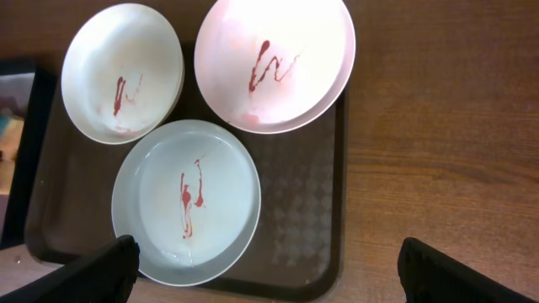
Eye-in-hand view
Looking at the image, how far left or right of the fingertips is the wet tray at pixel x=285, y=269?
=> 18 millimetres to the right, more or less.
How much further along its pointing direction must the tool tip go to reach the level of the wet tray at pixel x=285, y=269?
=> Roughly 139 millimetres ahead of the tips.
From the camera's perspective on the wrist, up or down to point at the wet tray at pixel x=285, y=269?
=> Nudge it down.
